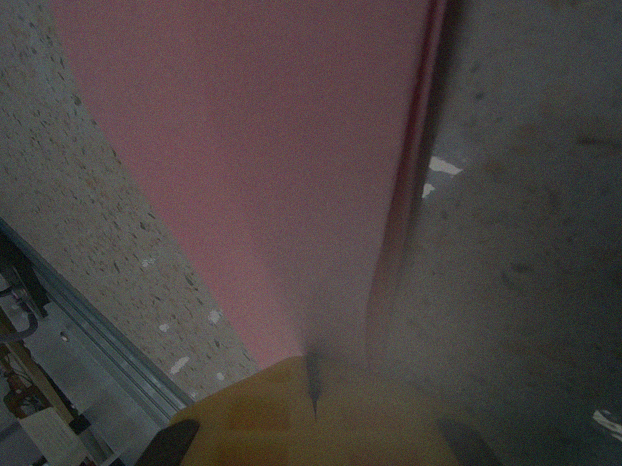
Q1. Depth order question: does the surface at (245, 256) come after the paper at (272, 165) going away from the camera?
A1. yes

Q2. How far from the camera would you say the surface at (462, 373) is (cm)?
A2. 6.4 cm

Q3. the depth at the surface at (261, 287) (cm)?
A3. 9.0 cm

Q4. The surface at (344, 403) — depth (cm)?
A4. 6.8 cm

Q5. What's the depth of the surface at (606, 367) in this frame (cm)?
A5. 4.8 cm

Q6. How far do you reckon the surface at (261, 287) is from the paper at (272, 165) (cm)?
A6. 3.4 cm

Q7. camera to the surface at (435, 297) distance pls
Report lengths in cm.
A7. 6.0 cm

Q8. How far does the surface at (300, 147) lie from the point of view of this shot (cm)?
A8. 6.2 cm

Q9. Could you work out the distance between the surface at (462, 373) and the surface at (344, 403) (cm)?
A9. 2.1 cm

